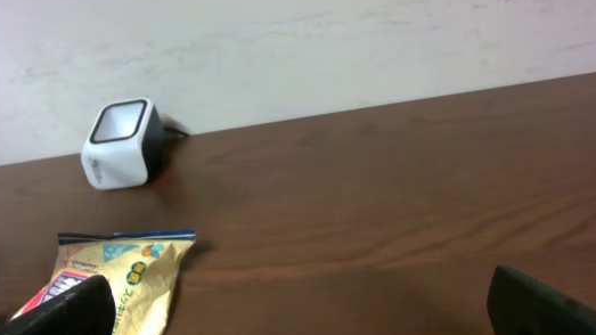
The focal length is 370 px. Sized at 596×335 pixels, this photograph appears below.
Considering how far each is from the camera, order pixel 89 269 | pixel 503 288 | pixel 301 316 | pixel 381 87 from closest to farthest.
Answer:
pixel 503 288
pixel 301 316
pixel 89 269
pixel 381 87

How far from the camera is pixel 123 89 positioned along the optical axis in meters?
0.581

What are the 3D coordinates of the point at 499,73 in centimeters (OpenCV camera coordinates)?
(31.5, -14.7, 58.0)

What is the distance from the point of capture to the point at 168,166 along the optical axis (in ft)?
1.748

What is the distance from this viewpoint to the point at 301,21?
20.99 inches

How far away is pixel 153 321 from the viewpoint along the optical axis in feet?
0.956

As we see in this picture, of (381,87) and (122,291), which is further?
(381,87)

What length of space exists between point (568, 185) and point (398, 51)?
297 mm

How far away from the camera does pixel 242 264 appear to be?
341 mm

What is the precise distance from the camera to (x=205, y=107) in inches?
23.56

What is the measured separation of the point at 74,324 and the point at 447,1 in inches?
22.99

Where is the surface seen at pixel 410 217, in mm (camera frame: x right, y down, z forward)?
(109, 48, 360)

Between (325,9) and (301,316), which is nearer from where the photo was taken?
(301,316)

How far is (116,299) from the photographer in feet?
0.972

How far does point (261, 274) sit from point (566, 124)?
0.417 metres

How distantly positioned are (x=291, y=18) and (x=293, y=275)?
1.225 feet

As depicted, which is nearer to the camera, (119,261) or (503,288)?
(503,288)

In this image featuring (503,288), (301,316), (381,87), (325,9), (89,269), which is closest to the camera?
(503,288)

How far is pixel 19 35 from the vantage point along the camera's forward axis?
1.768 feet

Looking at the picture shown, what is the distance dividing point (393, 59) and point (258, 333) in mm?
444

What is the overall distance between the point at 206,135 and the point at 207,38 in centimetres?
15.2

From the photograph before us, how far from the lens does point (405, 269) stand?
0.306 metres

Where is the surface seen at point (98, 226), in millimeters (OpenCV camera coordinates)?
(-237, 70, 432)
